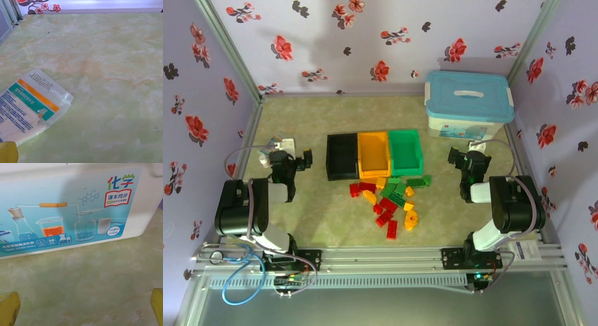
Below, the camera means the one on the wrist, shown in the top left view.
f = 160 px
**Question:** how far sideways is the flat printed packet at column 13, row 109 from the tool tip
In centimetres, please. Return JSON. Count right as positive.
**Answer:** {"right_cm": -10.2}

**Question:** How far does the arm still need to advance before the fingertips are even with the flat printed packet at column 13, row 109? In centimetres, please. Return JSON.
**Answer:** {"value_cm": 8.7}

